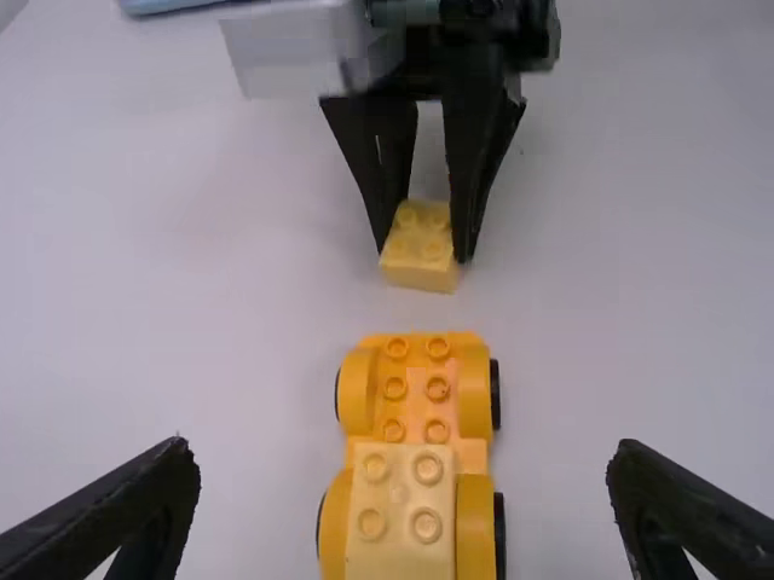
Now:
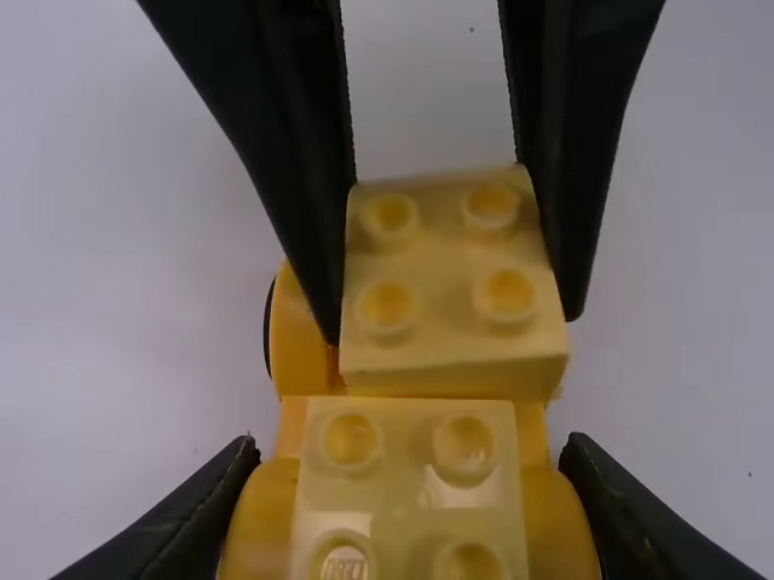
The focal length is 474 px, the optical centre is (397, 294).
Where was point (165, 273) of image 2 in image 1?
[306, 324]
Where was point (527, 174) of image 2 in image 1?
moved
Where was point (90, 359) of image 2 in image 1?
[262, 375]
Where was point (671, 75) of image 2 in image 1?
[670, 198]
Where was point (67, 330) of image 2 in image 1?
[248, 355]
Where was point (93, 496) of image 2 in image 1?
[268, 457]
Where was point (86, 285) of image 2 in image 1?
[258, 327]
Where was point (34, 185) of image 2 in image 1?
[222, 252]
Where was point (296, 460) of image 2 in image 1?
on the gripper
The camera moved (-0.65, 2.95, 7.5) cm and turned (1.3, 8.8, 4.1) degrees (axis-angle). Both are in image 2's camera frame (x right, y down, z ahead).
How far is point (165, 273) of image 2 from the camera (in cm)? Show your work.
In image 1: (306, 324)
Lens distortion: small
Without the rotation = (306, 324) rotated by (-1.3, -8.8, -4.1) degrees = (230, 346)
Parallax in y = 346 - 273 = 73 px
Pixels from centre = 346 - 294 = 52 px
Depth = (focal length * move down - pixels from centre * move ahead) / parallax = (474 * 2.95 - 52 * 7.5) / 73 = (1398.3 - 390) / 73 = 1008.3 / 73 = 13.8 cm
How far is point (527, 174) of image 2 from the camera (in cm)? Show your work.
In image 1: it moved, so can't triangulate
Depth: about 8.1 cm
